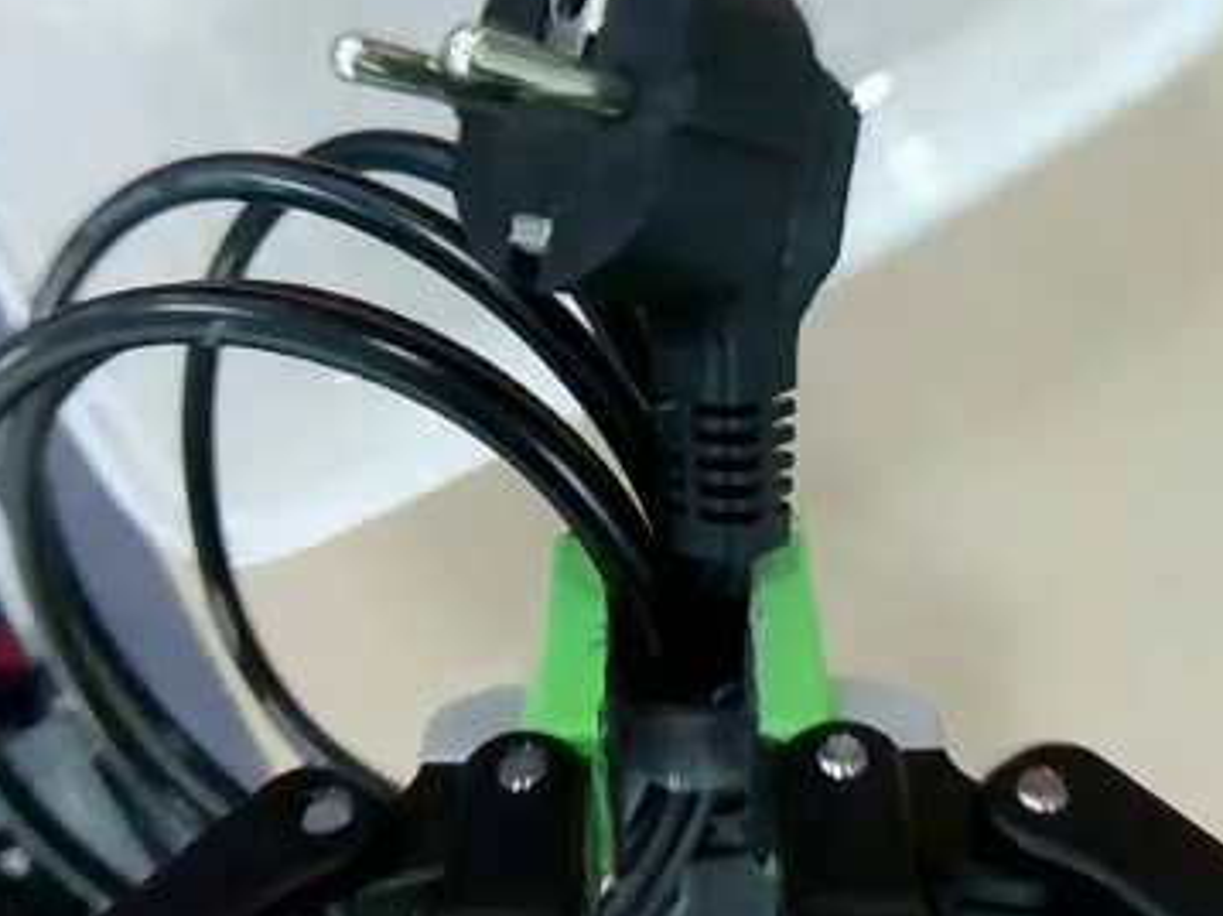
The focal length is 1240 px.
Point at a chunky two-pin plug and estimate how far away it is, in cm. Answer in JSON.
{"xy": [657, 152], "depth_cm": 10.6}
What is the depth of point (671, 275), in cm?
11.3
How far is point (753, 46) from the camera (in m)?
0.11
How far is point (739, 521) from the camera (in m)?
0.13
